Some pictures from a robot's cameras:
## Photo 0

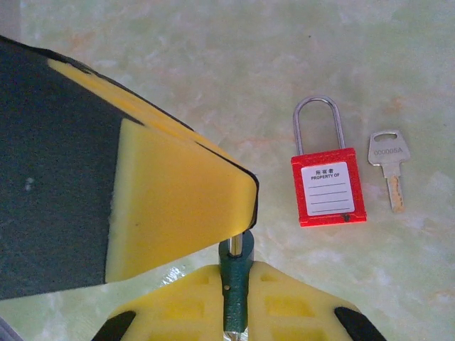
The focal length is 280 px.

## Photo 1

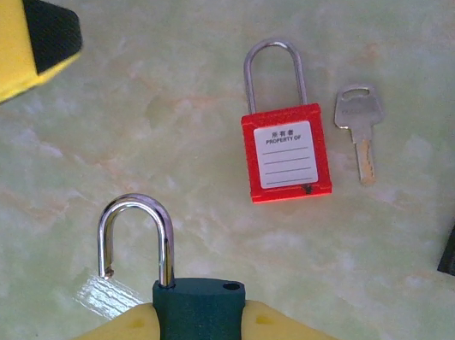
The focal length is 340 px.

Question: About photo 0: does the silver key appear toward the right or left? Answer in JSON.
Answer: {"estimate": "right"}

